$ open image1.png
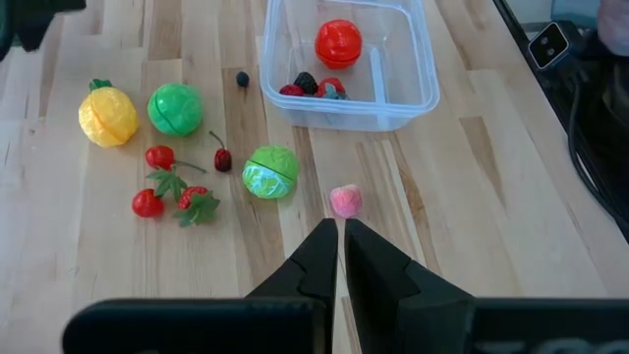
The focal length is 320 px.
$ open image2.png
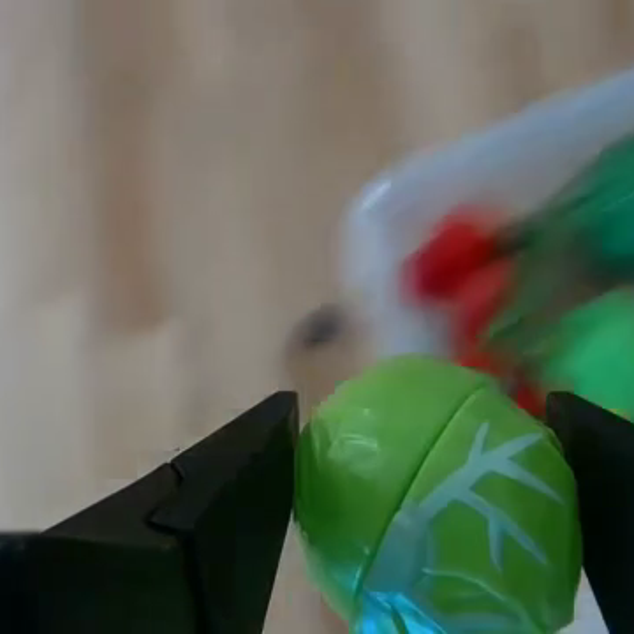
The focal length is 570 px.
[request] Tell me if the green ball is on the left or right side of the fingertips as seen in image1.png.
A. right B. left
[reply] B
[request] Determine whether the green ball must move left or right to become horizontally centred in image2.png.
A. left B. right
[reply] A
